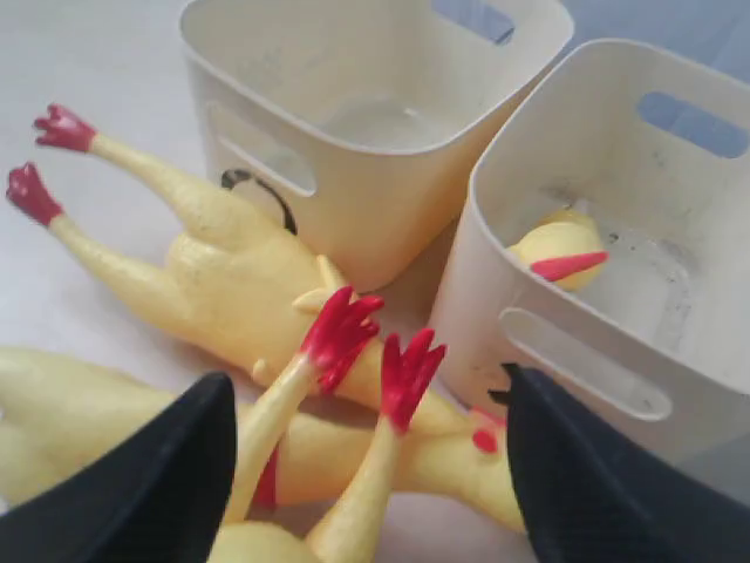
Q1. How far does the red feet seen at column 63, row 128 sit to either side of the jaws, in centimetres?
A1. Just about 16.8 centimetres to the left.

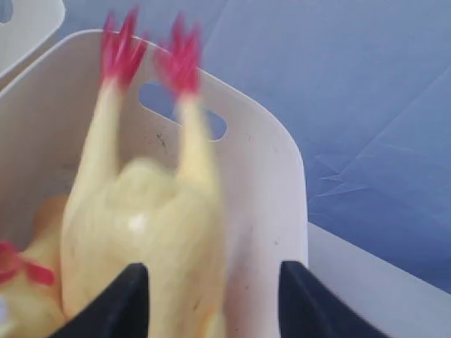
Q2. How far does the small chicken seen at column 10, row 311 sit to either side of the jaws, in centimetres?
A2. Just about 7.8 centimetres to the left.

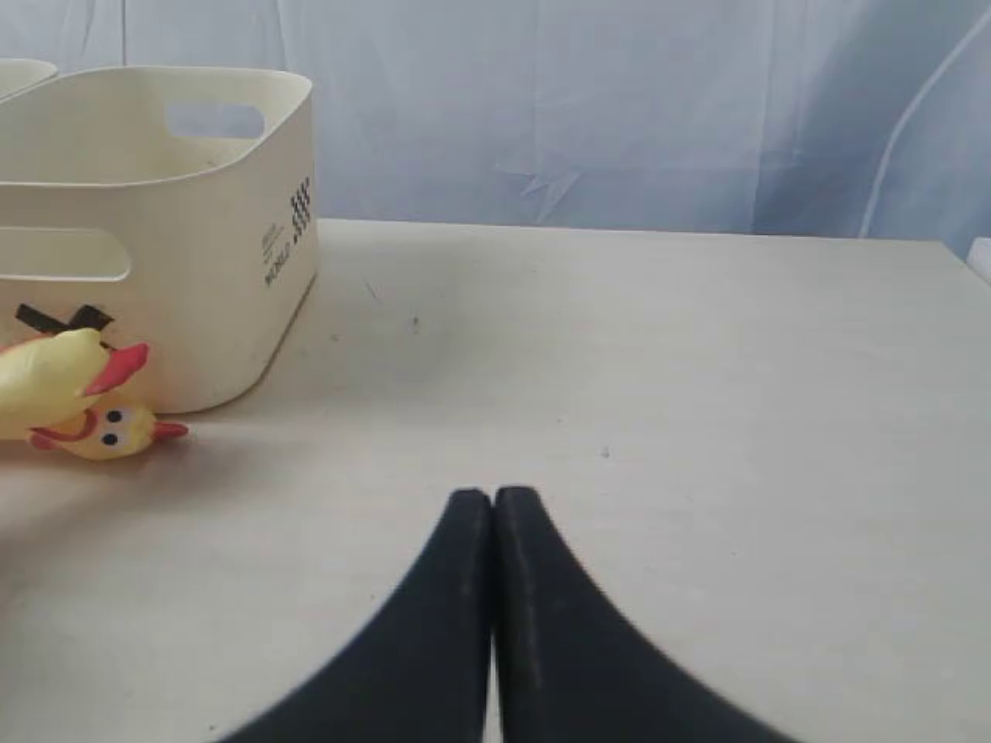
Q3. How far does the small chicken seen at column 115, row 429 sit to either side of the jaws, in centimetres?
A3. Just about 18.3 centimetres to the left.

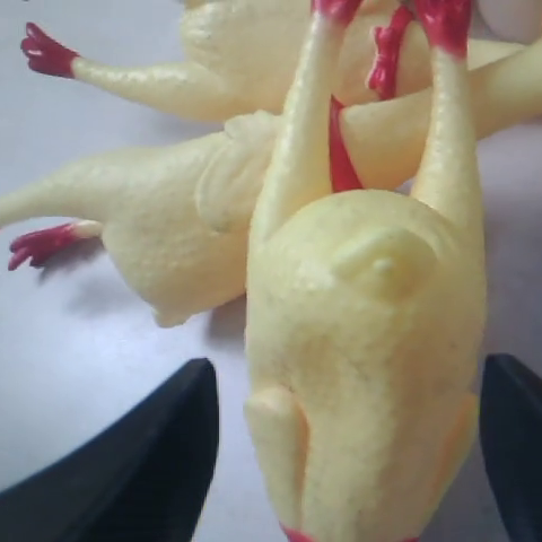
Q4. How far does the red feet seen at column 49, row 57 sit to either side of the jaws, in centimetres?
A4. Just about 16.7 centimetres to the left.

